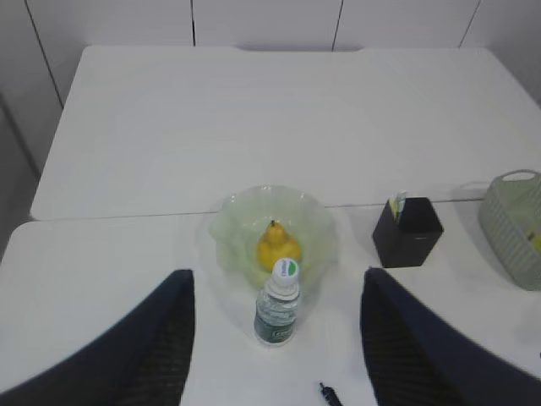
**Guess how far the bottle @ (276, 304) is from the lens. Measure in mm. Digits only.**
537

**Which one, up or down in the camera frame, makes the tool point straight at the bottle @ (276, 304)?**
down

